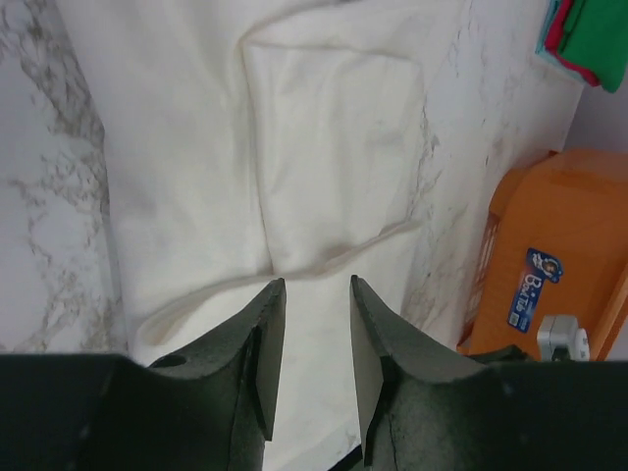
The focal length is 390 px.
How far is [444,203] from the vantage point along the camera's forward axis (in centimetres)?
41.0

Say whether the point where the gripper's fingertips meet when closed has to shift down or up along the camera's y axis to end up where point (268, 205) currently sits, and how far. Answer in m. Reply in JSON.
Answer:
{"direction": "up", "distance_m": 0.038}

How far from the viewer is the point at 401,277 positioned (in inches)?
14.28

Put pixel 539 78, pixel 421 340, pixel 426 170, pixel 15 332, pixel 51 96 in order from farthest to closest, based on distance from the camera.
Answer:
pixel 539 78
pixel 426 170
pixel 15 332
pixel 51 96
pixel 421 340

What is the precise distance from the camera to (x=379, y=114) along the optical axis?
25.9 cm

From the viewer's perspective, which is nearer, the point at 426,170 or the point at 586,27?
the point at 426,170

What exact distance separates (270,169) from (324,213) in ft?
0.192

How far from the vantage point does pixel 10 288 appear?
0.545 feet

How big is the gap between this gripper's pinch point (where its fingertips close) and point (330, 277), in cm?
12.2

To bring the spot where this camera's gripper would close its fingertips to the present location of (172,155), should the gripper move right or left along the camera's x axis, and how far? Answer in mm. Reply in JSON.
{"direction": "left", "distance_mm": 73}

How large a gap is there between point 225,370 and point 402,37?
25.9 cm

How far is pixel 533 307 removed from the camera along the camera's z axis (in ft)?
1.573

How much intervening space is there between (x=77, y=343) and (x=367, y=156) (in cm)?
20.6

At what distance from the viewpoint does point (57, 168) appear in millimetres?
162

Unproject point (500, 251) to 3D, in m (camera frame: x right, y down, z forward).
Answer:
(0.235, 0.019, 0.495)

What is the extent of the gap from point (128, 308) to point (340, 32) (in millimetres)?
200

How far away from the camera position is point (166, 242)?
0.682 ft

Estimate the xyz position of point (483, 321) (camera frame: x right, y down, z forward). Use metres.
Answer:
(0.237, 0.122, 0.555)

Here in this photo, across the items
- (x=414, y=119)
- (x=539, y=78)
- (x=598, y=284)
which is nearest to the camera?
(x=414, y=119)

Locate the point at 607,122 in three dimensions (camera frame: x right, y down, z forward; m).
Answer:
(0.454, -0.181, 0.599)

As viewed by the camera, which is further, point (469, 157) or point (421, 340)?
point (469, 157)

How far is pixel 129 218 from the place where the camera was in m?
0.190

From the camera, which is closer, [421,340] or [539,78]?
[421,340]

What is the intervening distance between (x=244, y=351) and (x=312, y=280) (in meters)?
0.184

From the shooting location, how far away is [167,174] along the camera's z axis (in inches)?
7.67

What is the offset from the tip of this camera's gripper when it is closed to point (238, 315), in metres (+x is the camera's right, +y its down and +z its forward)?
(-0.020, 0.002, -0.047)

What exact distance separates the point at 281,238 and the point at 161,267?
76mm
